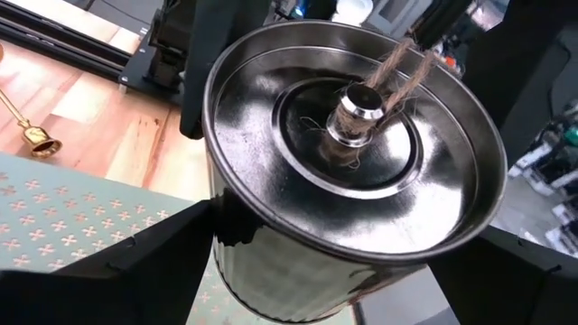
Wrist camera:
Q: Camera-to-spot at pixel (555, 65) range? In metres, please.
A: 0.096m.
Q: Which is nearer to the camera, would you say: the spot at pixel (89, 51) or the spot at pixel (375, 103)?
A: The spot at pixel (375, 103).
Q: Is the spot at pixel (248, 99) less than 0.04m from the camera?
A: No.
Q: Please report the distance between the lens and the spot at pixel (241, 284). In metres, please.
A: 0.100m.
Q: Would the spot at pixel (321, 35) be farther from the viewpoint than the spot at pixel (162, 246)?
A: Yes.
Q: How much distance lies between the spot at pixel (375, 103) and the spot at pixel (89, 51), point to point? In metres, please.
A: 0.681m.
